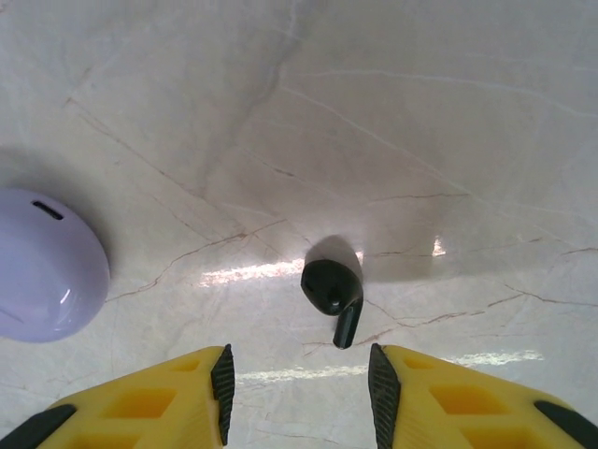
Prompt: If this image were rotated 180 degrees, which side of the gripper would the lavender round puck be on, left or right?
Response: right

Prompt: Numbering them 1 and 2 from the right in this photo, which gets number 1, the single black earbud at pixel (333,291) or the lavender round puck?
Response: the single black earbud

